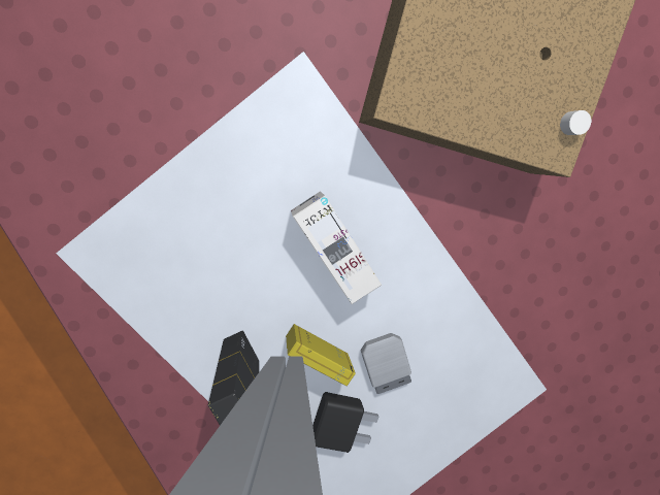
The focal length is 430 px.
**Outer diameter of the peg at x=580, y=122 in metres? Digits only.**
0.016

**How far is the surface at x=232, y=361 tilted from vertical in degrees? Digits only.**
0

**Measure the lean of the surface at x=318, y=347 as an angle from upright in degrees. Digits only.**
0

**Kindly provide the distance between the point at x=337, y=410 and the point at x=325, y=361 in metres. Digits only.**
0.059

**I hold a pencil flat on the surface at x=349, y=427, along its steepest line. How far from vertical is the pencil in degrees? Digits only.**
90

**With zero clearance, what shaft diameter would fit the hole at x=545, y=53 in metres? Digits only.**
0.008

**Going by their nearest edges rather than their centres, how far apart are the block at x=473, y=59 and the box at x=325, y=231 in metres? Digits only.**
0.061

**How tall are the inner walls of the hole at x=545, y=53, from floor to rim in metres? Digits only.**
0.010

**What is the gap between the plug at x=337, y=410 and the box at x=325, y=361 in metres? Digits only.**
0.026

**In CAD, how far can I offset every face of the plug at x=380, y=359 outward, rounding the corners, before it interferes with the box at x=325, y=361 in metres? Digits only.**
0.011

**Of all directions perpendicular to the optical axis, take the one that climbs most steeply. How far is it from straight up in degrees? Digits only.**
75

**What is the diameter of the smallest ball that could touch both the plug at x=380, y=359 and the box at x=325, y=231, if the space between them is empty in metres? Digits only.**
0.049

